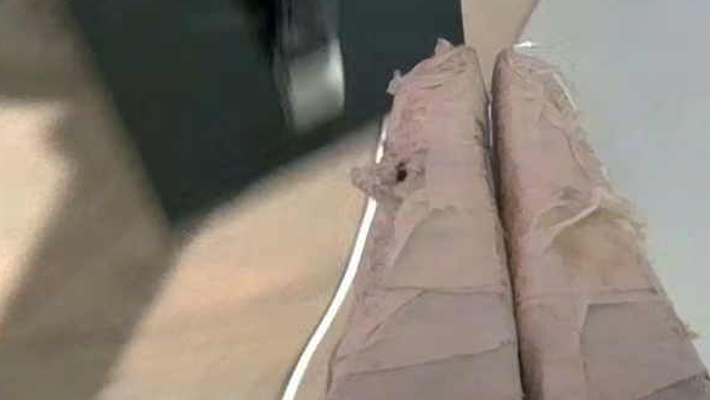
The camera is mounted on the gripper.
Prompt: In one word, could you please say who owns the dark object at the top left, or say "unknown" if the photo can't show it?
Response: Unknown

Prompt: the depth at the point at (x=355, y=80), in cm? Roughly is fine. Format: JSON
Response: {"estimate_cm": 36}

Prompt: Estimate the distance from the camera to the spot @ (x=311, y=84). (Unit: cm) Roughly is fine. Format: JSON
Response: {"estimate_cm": 35}

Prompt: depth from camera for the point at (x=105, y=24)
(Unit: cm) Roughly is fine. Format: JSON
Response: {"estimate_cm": 30}

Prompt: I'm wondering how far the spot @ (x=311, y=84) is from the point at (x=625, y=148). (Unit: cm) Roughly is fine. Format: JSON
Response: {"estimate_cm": 28}

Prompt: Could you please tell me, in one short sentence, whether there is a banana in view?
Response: No, there is no banana in view.

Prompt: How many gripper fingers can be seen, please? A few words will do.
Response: Two gripper fingers

